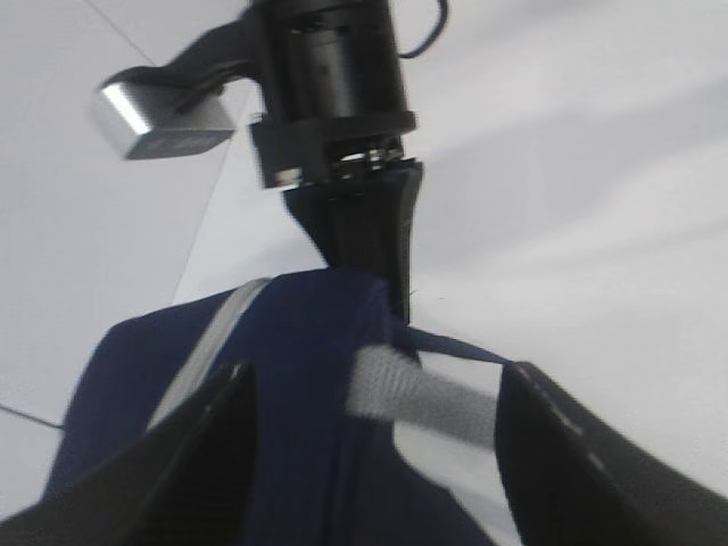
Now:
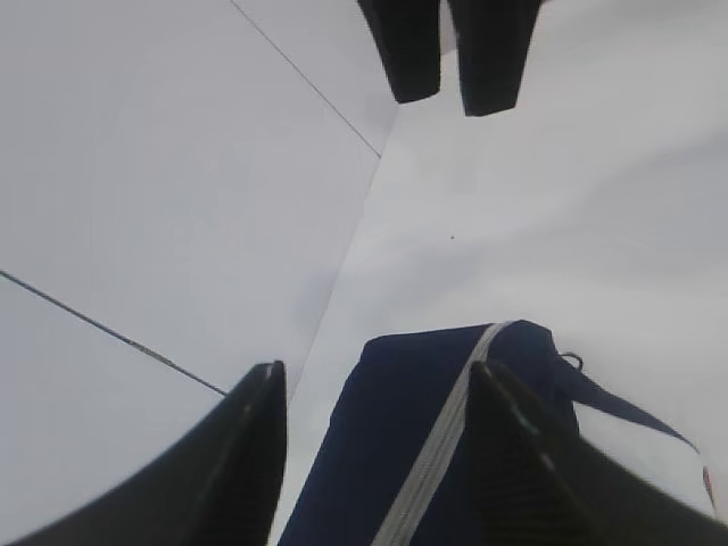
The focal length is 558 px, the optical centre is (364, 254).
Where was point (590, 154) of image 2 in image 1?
[454, 101]
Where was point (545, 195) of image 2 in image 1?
[411, 146]
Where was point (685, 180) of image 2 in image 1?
[546, 118]
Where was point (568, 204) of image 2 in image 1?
[434, 153]
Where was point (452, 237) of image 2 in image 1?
hidden
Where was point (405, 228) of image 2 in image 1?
[268, 194]
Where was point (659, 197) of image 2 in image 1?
[522, 137]
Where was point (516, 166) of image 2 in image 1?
hidden
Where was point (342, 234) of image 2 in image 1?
[201, 208]
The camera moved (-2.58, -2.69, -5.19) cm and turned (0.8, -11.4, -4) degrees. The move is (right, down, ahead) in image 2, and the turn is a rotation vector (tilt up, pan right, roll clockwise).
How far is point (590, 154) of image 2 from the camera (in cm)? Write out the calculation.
Same point in image 1: (454, 101)
Lens distortion: small
Corrected for the turn = (454, 101) rotated by (-0.8, 11.4, 4) degrees = (584, 112)
Shift in y = 112 - 154 = -42 px
Pixels from centre = 112 - 254 = -142 px
Depth = (focal length · move down - pixels from centre · move ahead) / shift = (558 · (-2.69) - (-142) · (-5.19)) / (-42) = (-1501.02 - 736.98) / (-42) = -2238 / (-42) = 53.3 cm
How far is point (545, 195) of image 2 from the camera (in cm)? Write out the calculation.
Same point in image 1: (411, 146)
Lens distortion: small
Corrected for the turn = (411, 146) rotated by (-0.8, 11.4, 4) degrees = (533, 158)
Shift in y = 158 - 195 = -37 px
Pixels from centre = 158 - 254 = -96 px
Depth = (focal length · move down - pixels from centre · move ahead) / shift = (558 · (-2.69) - (-96) · (-5.19)) / (-37) = (-1501.02 - 498.24) / (-37) = -1999.26 / (-37) = 54.0 cm
